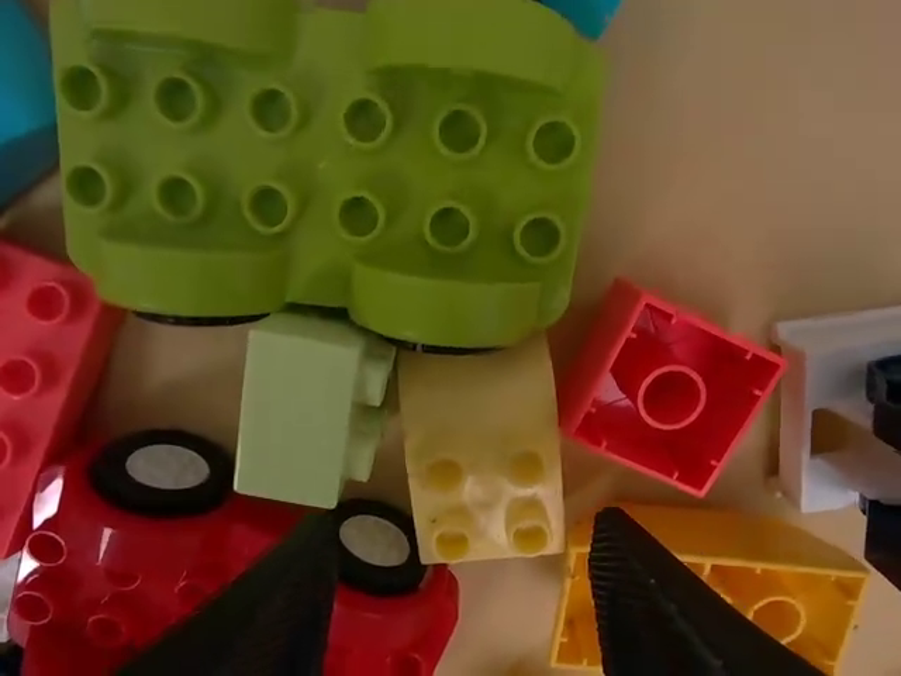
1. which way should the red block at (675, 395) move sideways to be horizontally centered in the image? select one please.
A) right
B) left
B
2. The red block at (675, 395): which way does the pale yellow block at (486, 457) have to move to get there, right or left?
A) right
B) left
A
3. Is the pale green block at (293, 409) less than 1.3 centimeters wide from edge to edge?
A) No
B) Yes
A
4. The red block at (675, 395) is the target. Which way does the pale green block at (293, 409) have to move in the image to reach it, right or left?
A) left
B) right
B
